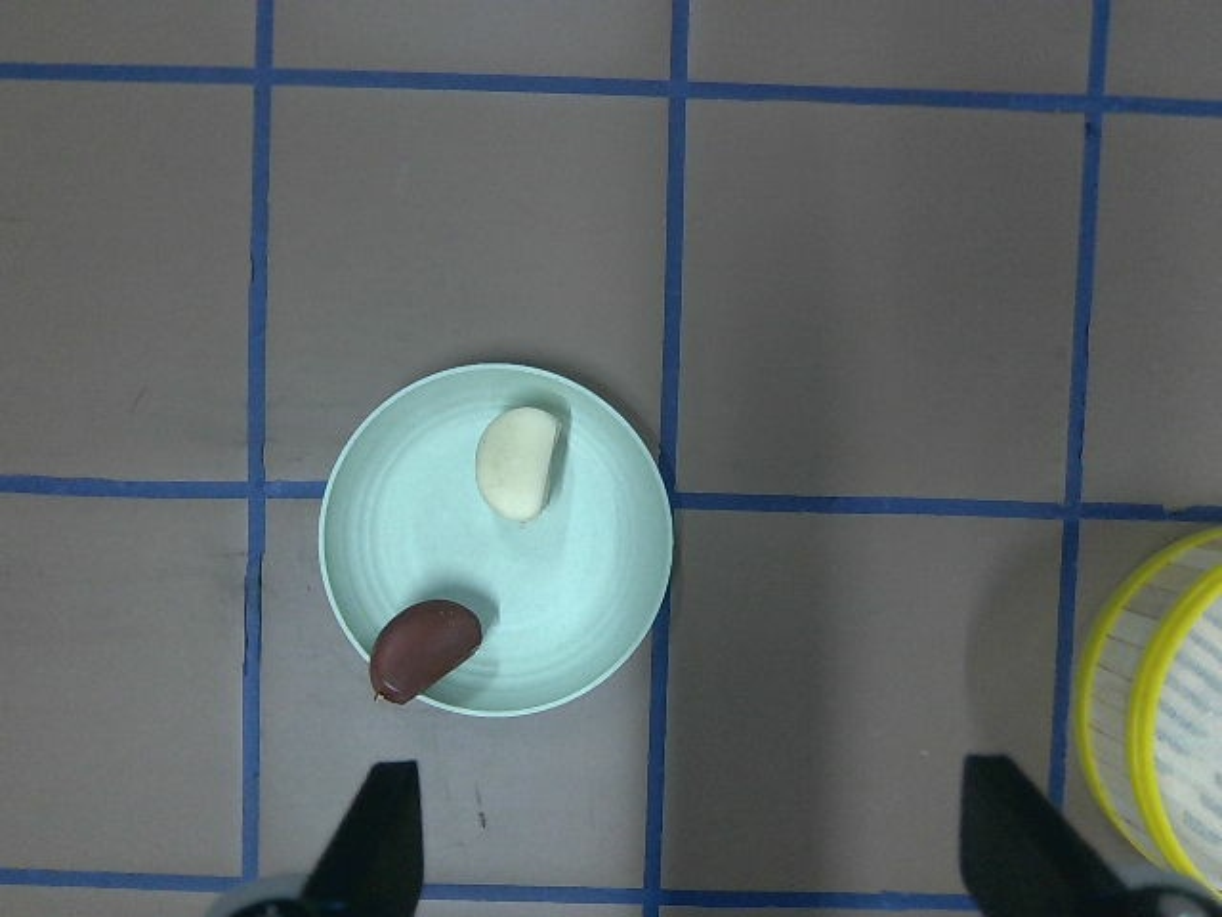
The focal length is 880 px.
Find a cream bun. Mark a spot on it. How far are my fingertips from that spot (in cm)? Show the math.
Where the fingertips would meet: pixel (684, 778), depth ≈ 16.0 cm
Cream bun: pixel (516, 463), depth ≈ 48.4 cm
Forward = object depth − fingertip depth = 48.4 − 16.0 = 32.4 cm
Right of the fingertips ≈ -6.8 cm
Down from the fingertips ≈ -5.5 cm
Total distance = √(forward² + right² + down²) = √(32.4² + (-6.8)² + (-5.5)²) = 33.6 cm
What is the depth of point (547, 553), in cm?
52.4
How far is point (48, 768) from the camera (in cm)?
52.9
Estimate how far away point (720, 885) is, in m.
0.535
